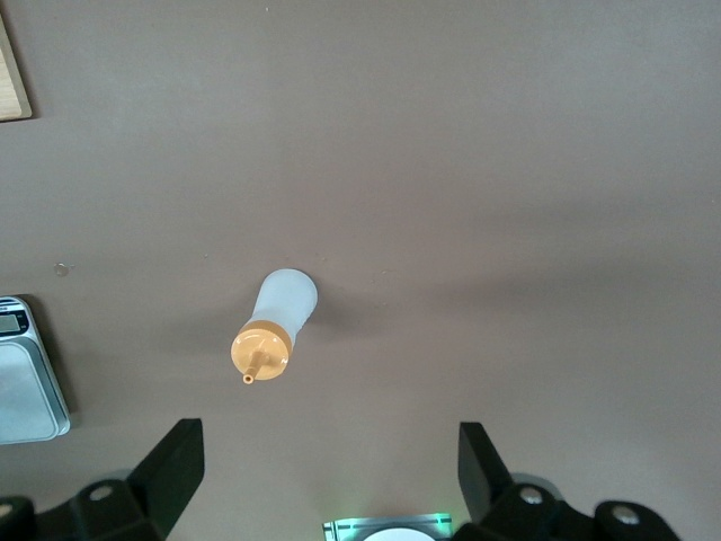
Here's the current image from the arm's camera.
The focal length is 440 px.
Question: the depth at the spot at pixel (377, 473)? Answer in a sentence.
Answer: The spot at pixel (377, 473) lies at roughly 63.3 centimetres from the camera.

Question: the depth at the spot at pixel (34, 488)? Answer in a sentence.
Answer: The spot at pixel (34, 488) lies at roughly 64.5 centimetres from the camera.

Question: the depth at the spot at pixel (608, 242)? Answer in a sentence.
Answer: The spot at pixel (608, 242) lies at roughly 52.3 centimetres from the camera.

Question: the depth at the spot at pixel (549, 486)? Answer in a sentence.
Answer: The spot at pixel (549, 486) lies at roughly 63.5 centimetres from the camera.

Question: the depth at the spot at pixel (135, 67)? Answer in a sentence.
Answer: The spot at pixel (135, 67) lies at roughly 46.9 centimetres from the camera.

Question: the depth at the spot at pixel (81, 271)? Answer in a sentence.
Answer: The spot at pixel (81, 271) lies at roughly 54.1 centimetres from the camera.

